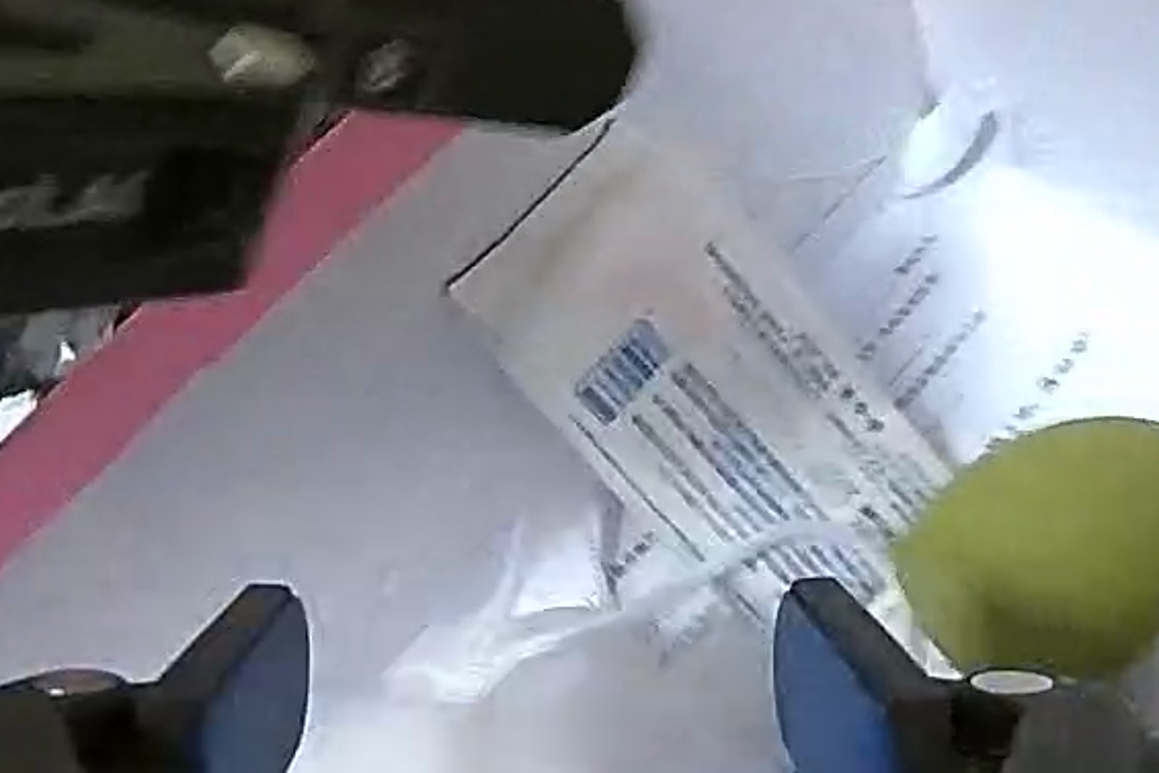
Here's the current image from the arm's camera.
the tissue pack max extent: 3 inches.
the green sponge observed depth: 9 inches.
